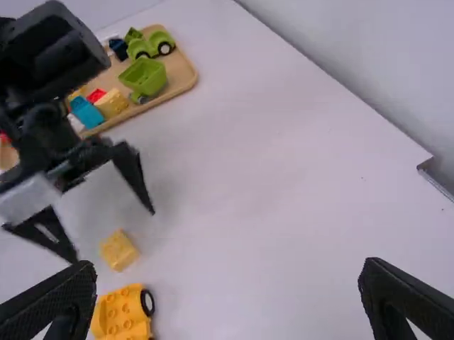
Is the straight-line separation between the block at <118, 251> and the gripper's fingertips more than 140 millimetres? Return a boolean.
true
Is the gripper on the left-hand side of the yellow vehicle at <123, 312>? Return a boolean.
false
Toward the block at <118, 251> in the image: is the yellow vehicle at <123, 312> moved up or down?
up
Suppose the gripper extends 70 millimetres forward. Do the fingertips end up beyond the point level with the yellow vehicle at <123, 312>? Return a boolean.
false
